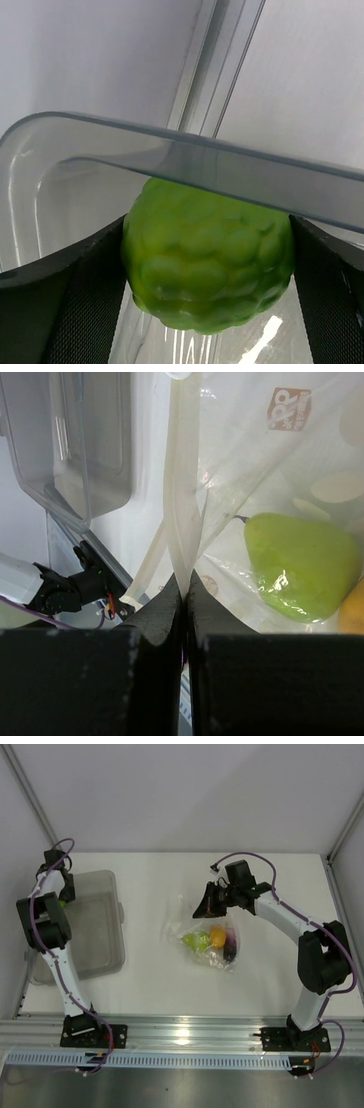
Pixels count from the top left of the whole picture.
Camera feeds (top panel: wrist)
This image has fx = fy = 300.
Operator: whats the distance to the round green fruit near (208, 254) from the gripper fingers
Measure in centimetres.
Robot: I'd put it at 5 cm.
